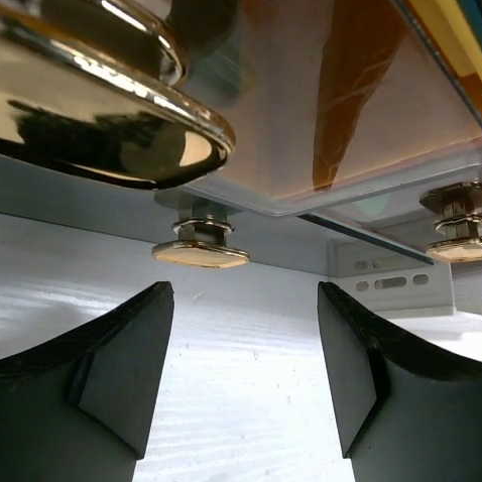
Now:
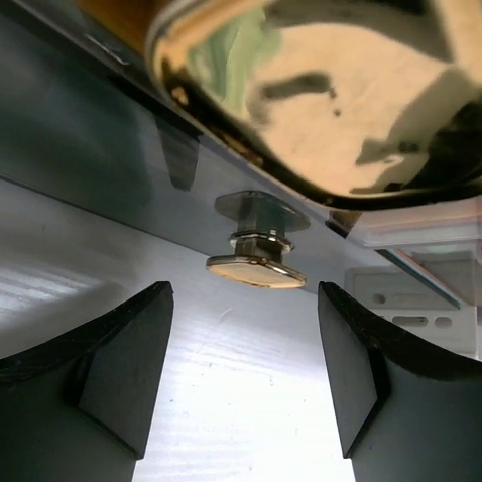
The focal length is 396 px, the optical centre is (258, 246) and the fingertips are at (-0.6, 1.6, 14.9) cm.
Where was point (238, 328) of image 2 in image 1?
[213, 309]
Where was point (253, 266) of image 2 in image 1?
[194, 249]
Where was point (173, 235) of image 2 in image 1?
[120, 230]
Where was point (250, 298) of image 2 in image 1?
[221, 281]
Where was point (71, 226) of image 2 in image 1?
[27, 236]
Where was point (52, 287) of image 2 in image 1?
[20, 292]
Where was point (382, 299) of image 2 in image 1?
[364, 266]
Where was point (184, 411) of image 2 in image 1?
[165, 390]
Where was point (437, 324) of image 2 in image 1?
[415, 282]
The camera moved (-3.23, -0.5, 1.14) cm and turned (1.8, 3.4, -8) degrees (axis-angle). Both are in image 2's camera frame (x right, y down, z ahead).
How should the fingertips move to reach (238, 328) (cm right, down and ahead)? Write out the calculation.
In image 1: (213, 309)
Lens distortion: small
Without the rotation = (213, 309) rotated by (-1.8, -3.4, 8) degrees = (179, 314)
Shift in x = 179 − 238 = -59 px
Pixels from centre = 179 − 258 = -79 px
Depth = (focal length × move right − pixels from centre × move ahead) / shift = (396 × (-3.23) − (-79) × 1.14) / (-59) = (-1279.08 − (-90.06)) / (-59) = -1189.02 / (-59) = 20.2 cm
Right of the camera = (x − centre x) × depth / focal length = (238 − 258) × 20.2 / 396 = -1.0 cm
Down from the camera = (y − centre y) × depth / focal length = (328 − 246) × 20.2 / 396 = 4.2 cm
Offset = (right, down, depth) − fingertips = (-1.0, 4.2, 20.2) − (-0.6, 1.6, 14.9) = (-0.4, 2.6, 5.3) cm
Would the fingertips close on that exact spot? no
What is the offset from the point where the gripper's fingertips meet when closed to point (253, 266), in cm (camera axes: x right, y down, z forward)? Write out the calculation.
In image 1: (194, 249)
Lens distortion: small
Without the rotation = (194, 249) rotated by (-1.8, -3.4, 8) degrees = (169, 251)
Shift in x = 169 − 253 = -84 px
Pixels from centre = 169 − 258 = -89 px
Depth = (focal length × move right − pixels from centre × move ahead) / shift = (396 × (-3.23) − (-89) × 1.14) / (-84) = (-1279.08 − (-101.46)) / (-84) = -1177.62 / (-84) = 14.0 cm
Right of the camera = (x − centre x) × depth / focal length = (253 − 258) × 14.0 / 396 = -0.2 cm
Down from the camera = (y − centre y) × depth / focal length = (266 − 246) × 14.0 / 396 = 0.7 cm
Offset = (right, down, depth) − fingertips = (-0.2, 0.7, 14.0) − (-0.6, 1.6, 14.9) = (0.4, -0.9, -0.9) cm
Would the fingertips close on that exact spot? maybe
